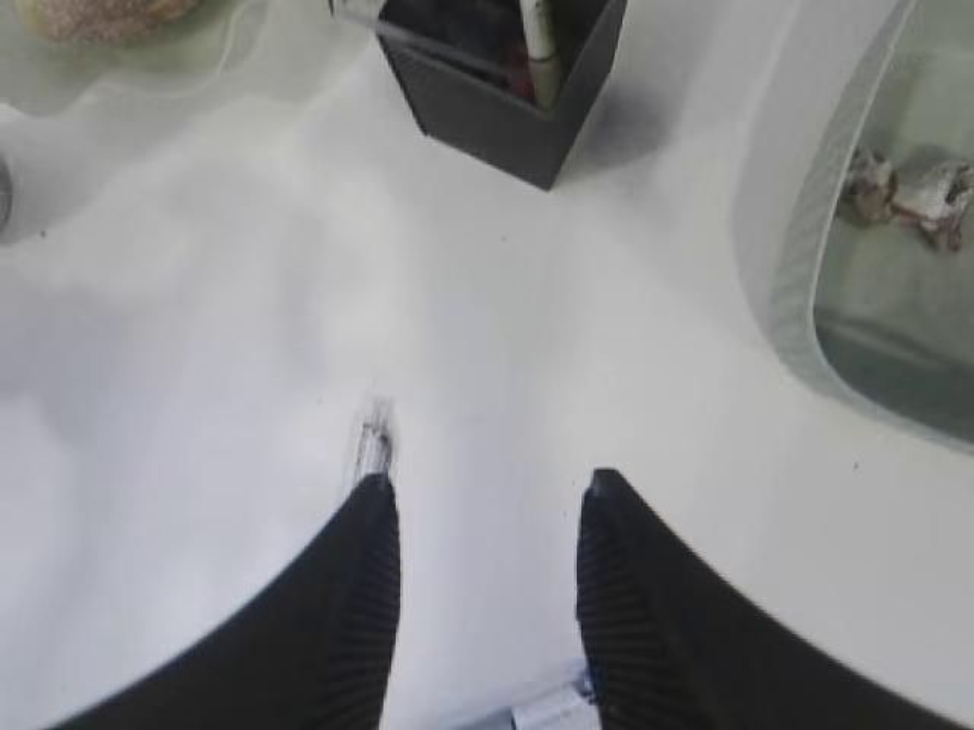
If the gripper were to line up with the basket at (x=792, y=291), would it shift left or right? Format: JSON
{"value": "right"}
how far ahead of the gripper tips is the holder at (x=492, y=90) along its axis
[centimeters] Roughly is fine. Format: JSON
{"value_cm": 18}
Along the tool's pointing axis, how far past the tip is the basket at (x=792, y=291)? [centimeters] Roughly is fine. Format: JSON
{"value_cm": 16}
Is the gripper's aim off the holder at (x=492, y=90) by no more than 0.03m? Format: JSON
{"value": false}
